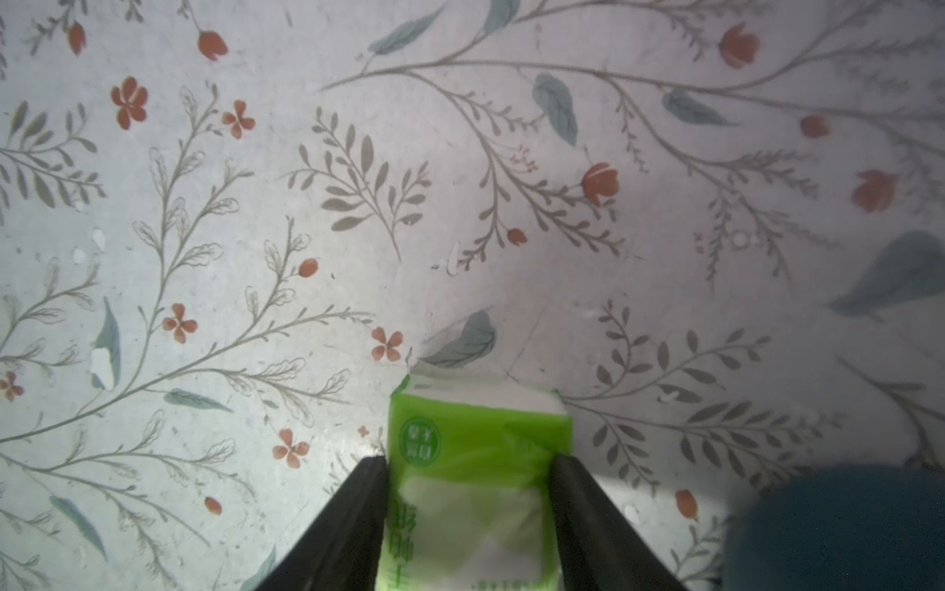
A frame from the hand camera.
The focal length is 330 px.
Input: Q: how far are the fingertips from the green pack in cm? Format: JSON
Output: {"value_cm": 1}
